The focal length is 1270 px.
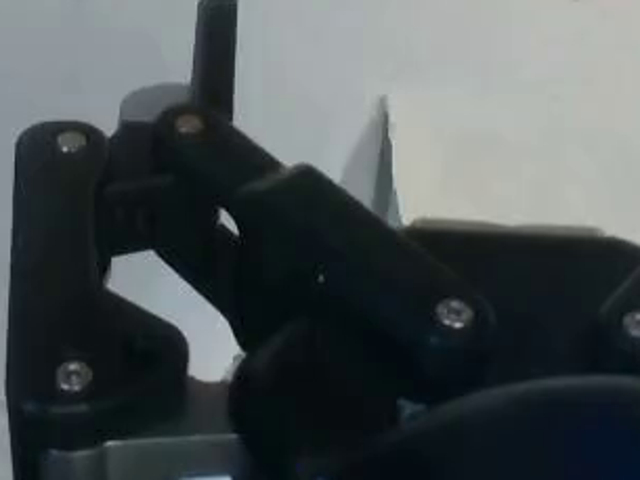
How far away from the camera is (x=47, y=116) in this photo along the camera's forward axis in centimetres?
63.9

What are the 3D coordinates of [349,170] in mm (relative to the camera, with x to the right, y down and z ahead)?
(15, -35, 652)

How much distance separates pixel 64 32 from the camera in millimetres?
607

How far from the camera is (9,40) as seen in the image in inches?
24.09

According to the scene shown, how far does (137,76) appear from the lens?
620 mm

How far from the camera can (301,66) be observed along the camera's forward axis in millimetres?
613

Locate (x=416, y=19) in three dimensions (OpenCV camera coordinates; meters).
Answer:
(0.045, -0.103, 0.594)

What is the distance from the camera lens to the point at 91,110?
2.080ft

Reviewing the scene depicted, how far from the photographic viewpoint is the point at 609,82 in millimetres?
612

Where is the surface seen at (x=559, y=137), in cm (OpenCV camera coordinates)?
(11.8, -5.1, 63.4)

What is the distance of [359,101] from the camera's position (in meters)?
0.62

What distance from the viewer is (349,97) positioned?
62.4cm

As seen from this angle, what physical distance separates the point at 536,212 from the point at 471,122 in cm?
6.7
